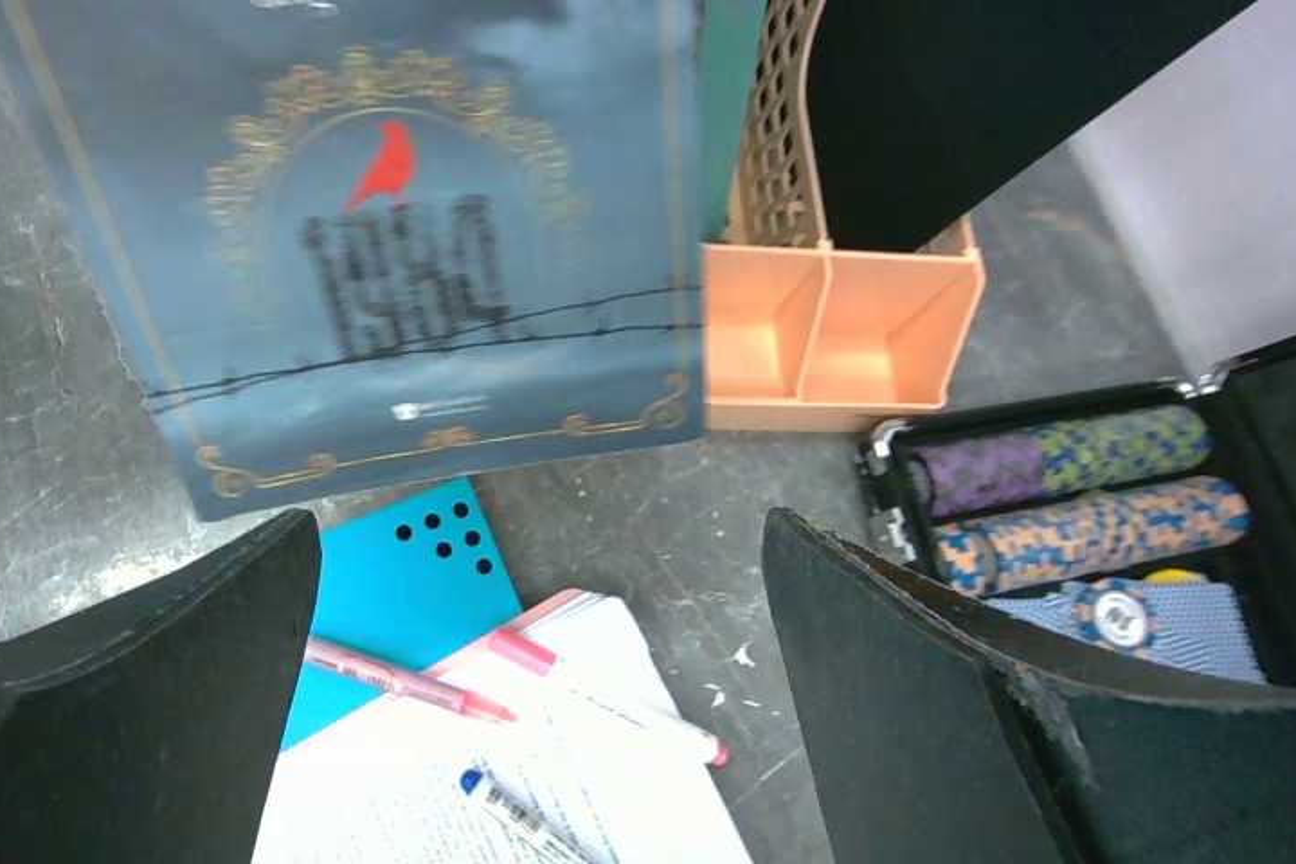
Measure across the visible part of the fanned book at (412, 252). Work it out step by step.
Real span ~ 14.7 cm
Opposite edges: (88, 259), (697, 247)
Span in the image = sqrt((697 - 88)**2 + (259 - 247)**2) = 609 px
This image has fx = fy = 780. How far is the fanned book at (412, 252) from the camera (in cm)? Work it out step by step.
Depth = focal length * real span / span in the image = 780 * 14.7 / 609 = 18.8 cm
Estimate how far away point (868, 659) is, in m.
0.101
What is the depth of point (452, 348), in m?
0.206
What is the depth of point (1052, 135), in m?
0.340
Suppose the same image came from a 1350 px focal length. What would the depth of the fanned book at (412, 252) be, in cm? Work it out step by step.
Depth = focal length * real span / span in the image = 1350 * 14.7 / 609 = 32.6 cm
